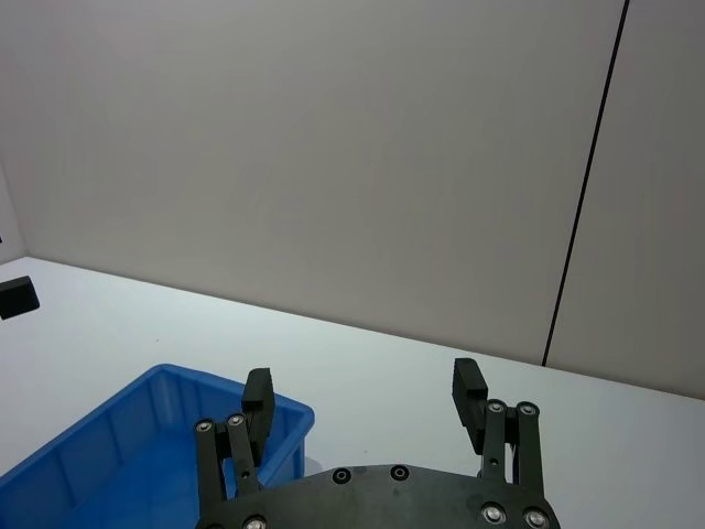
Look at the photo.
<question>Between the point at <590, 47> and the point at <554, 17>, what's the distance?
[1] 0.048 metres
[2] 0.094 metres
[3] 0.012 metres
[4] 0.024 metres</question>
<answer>[1] 0.048 metres</answer>
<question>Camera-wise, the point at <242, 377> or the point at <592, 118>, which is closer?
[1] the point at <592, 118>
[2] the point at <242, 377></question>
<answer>[1] the point at <592, 118></answer>
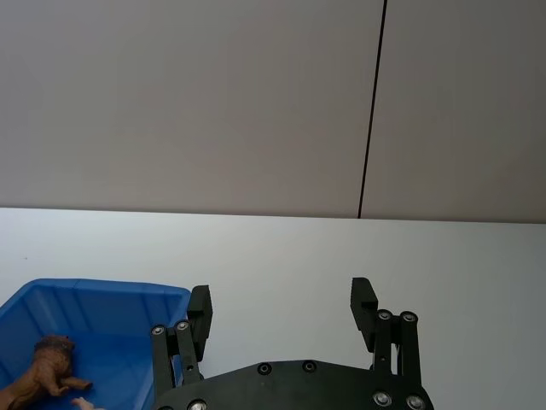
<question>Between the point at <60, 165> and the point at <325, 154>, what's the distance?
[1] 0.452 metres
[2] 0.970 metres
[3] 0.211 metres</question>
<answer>[1] 0.452 metres</answer>
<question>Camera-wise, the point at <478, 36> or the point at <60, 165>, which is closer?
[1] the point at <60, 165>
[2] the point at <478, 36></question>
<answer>[2] the point at <478, 36></answer>
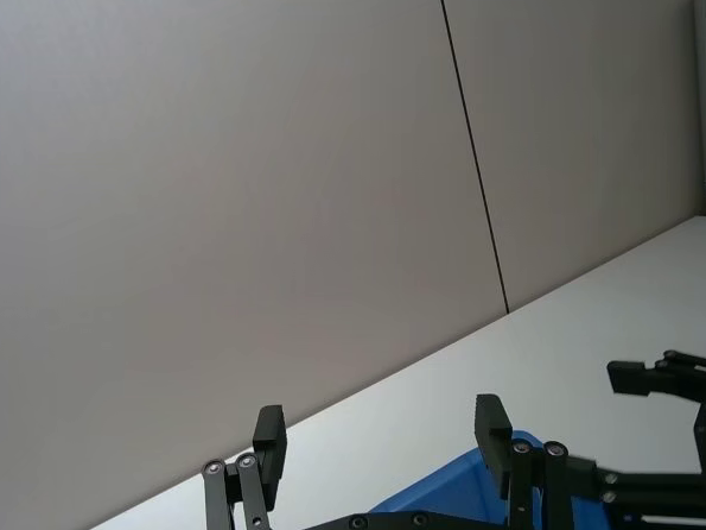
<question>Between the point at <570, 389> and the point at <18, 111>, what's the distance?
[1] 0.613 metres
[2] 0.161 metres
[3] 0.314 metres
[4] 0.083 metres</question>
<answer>[1] 0.613 metres</answer>
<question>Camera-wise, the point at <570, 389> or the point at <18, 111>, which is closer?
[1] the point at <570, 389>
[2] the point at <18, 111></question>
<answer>[2] the point at <18, 111></answer>
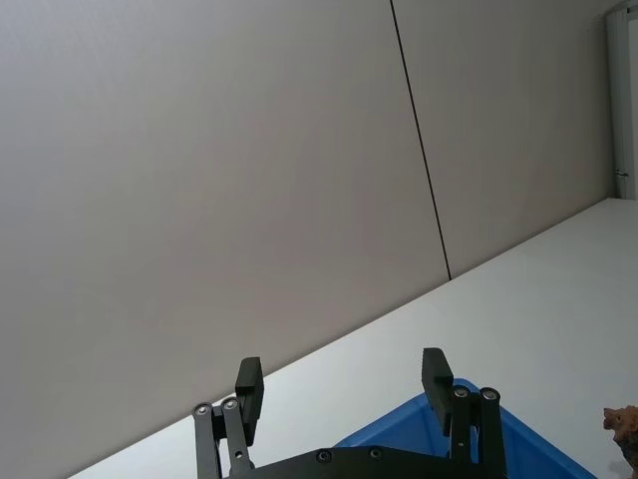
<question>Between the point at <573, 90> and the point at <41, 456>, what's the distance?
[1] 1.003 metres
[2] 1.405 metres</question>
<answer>[1] 1.003 metres</answer>
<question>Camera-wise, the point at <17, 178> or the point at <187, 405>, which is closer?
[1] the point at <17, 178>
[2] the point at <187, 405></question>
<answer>[1] the point at <17, 178></answer>
